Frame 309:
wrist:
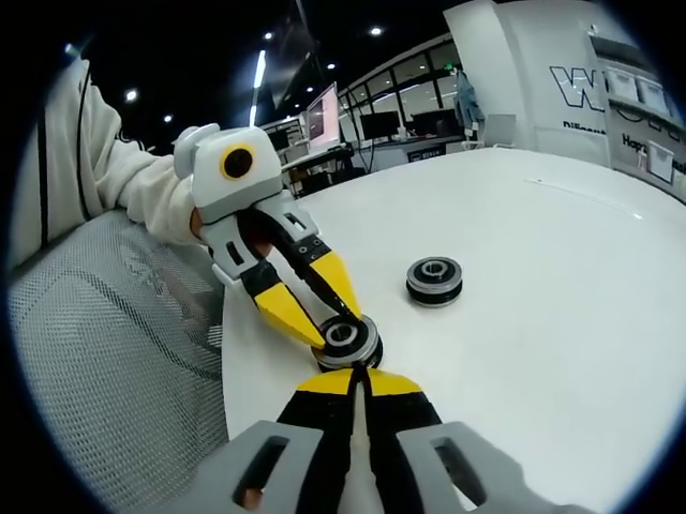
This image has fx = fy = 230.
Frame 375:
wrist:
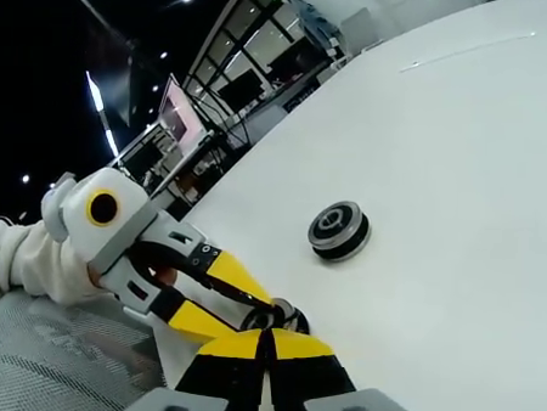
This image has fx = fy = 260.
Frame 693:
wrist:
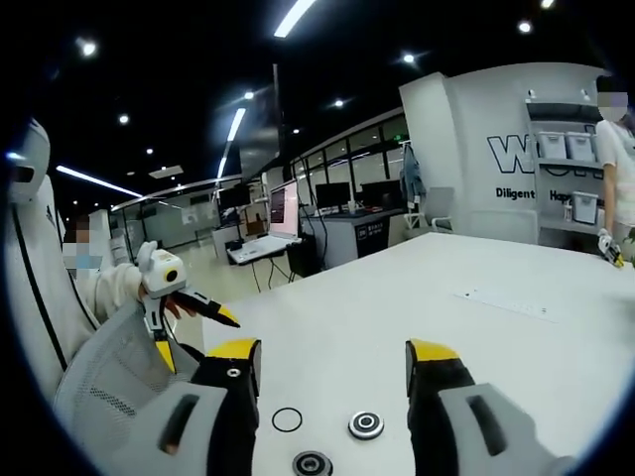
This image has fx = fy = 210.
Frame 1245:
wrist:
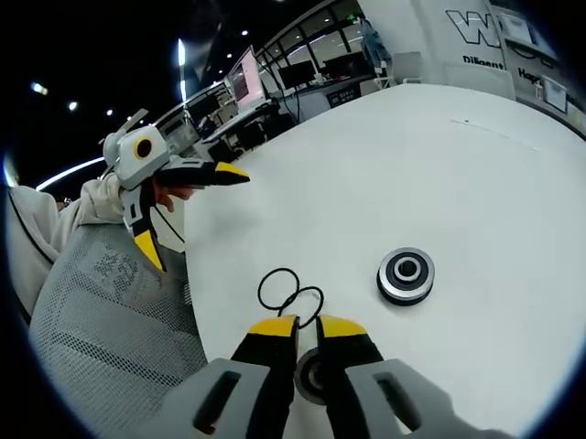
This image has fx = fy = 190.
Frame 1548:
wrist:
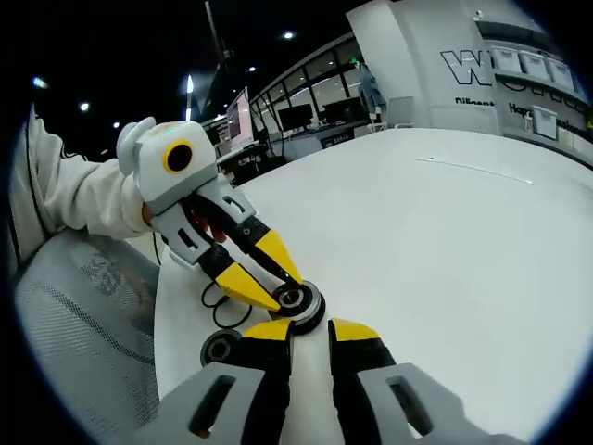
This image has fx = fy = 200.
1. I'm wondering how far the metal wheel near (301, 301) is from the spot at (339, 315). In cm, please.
3.2
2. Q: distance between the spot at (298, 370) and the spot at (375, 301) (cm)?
7.5
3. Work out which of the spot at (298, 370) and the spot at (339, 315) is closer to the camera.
spot at (298, 370)
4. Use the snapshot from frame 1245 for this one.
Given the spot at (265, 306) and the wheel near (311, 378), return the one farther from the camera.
spot at (265, 306)
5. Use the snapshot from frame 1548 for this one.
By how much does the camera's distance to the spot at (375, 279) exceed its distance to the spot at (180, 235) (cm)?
3.1
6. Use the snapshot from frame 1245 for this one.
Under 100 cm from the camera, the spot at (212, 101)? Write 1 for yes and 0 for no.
0
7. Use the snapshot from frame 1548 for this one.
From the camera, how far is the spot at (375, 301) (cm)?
13.4
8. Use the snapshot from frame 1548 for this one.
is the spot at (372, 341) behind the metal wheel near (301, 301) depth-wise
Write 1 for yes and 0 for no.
0
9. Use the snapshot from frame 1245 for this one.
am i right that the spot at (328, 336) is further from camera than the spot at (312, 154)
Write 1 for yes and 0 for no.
0
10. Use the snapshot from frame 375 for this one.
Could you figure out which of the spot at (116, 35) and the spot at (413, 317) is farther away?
spot at (116, 35)
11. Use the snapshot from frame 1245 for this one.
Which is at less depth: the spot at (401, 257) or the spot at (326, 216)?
spot at (401, 257)
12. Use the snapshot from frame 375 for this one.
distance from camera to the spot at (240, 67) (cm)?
425.0
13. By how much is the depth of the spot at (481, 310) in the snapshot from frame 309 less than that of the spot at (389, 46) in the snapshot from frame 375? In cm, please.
55.9
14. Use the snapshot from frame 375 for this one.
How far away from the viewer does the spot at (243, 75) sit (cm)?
268.7
